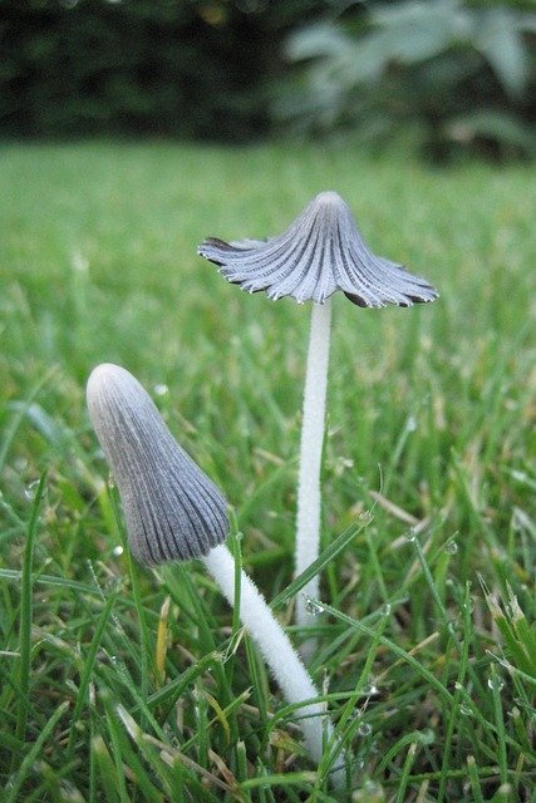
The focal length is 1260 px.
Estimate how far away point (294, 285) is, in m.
0.217
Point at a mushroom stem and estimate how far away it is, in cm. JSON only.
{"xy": [313, 454], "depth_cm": 23.8}
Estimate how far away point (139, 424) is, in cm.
21.3
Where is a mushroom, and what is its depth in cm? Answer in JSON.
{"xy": [314, 279], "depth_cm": 21.9}
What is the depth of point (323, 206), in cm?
22.6
